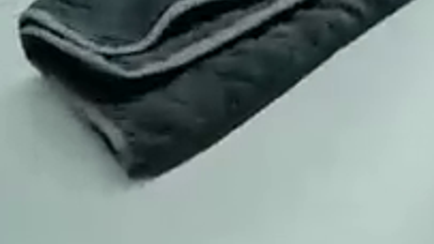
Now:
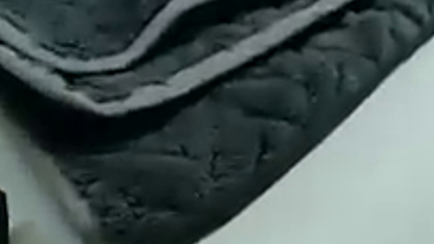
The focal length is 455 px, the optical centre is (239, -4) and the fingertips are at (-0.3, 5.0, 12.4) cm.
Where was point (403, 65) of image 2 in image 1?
[343, 48]
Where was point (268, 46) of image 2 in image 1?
[234, 35]
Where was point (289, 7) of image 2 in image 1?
[253, 8]
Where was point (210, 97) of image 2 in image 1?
[196, 67]
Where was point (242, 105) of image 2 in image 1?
[217, 73]
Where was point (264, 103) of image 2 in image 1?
[231, 71]
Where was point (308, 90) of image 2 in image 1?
[263, 64]
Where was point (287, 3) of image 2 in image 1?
[252, 5]
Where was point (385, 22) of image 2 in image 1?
[326, 18]
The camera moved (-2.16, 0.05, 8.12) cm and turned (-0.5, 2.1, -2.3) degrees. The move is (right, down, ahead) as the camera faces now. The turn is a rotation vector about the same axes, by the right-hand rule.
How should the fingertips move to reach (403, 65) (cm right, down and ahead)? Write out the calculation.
Match in image 1: (343, 48)
Lens distortion: noticeable, but triangulation still works here
Without the rotation = (343, 48) rotated by (0.5, -2.1, 2.3) degrees = (323, 47)
Disparity in x = 323 − 403 = -80 px
Pixels from centre = 323 − 239 = 84 px
Depth = (focal length × move right − pixels from centre × move ahead) / disparity = (455 × (-2.16) − 84 × 8.12) / (-80) = (-982.8 − 682.08) / (-80) = -1664.88 / (-80) = 20.8 cm
Right of the camera ≈ 7.9 cm
Down from the camera ≈ 3.3 cm
Offset = (right, down, depth) − fingertips = (7.9, 3.3, 20.8) − (-0.3, 5.0, 12.4) = (8.2, -1.7, 8.4) cm
Between the fingers? no
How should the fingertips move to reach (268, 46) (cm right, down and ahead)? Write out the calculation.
Match in image 1: (234, 35)
Lens distortion: small
Without the rotation = (234, 35) rotated by (0.5, -2.1, 2.3) degrees = (216, 30)
Disparity in x = 216 − 268 = -52 px
Pixels from centre = 216 − 239 = -23 px
Depth = (focal length × move right − pixels from centre × move ahead) / disparity = (455 × (-2.16) − (-23) × 8.12) / (-52) = (-982.8 − (-186.76)) / (-52) = -796.04 / (-52) = 15.3 cm
Right of the camera = (x − centre x) × depth / focal length = (268 − 239) × 15.3 / 455 = 1.0 cm
Down from the camera = (y − centre y) × depth / focal length = (46 − (-4)) × 15.3 / 455 = 1.7 cm
Offset = (right, down, depth) − fingertips = (1.0, 1.7, 15.3) − (-0.3, 5.0, 12.4) = (1.3, -3.3, 2.9) cm
Between the fingers? no
